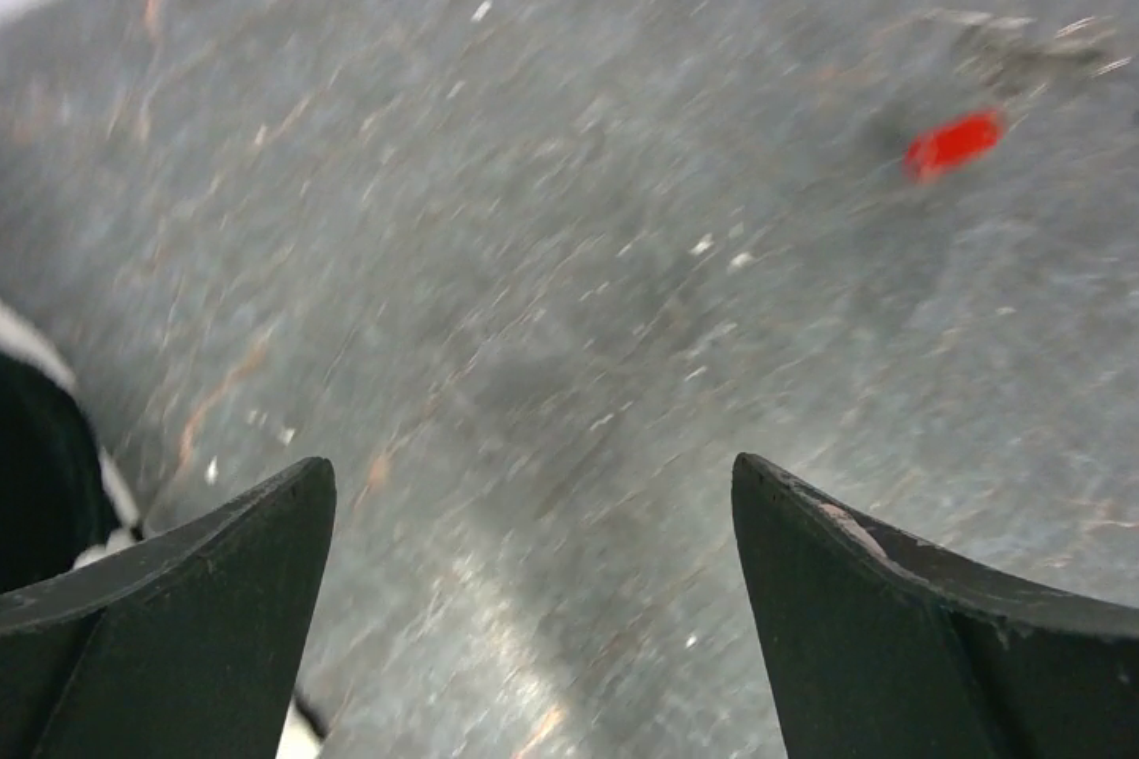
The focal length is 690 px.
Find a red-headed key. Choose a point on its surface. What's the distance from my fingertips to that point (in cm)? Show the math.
Where the fingertips would meet: at (530, 467), depth: about 14.9 cm
Red-headed key: at (954, 143), depth: about 41.2 cm
Ahead = object depth - fingertip depth = 41.2 - 14.9 = 26.3 cm
Right of the fingertips: about 25.5 cm
Down from the fingertips: about -16.4 cm
Straight-line distance = sqrt(ahead^2 + right^2 + down^2) = sqrt(26.3^2 + 25.5^2 + (-16.4)^2) = 40.1 cm
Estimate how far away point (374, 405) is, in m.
0.396
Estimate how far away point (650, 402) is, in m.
0.395
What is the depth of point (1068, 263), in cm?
40.5
